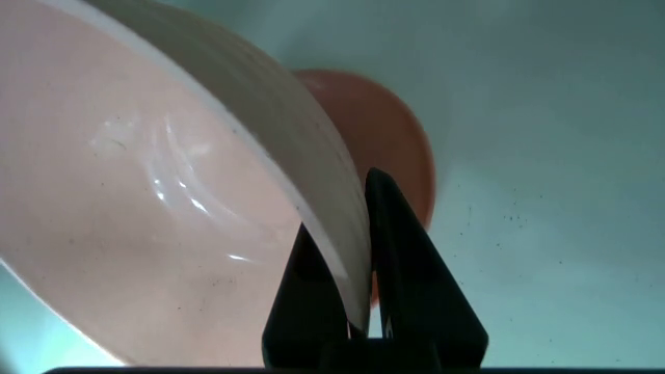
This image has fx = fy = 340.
ok so the point at (643, 205) and the point at (525, 35), which one is further away from the camera in this shot
A. the point at (643, 205)
B. the point at (525, 35)
B.
Give the depth of the point at (175, 199) relative to the camera.
A. 24.1 centimeters
B. 15.1 centimeters
C. 38.4 centimeters
B.
What's the camera depth reading for the point at (117, 198)?
A. 31.4 centimeters
B. 6.9 centimeters
C. 14.7 centimeters
C.
Could you estimate how far the point at (36, 176) is from the camera?
A. 3.0 centimeters
B. 6.3 centimeters
C. 1.4 centimeters
D. 13.2 centimeters
D.
dist the point at (36, 176) to the point at (117, 198)?
2.9 centimeters
Checking: how far is the point at (632, 121) from my camera right now?
A. 10.2 centimeters
B. 14.4 centimeters
B.
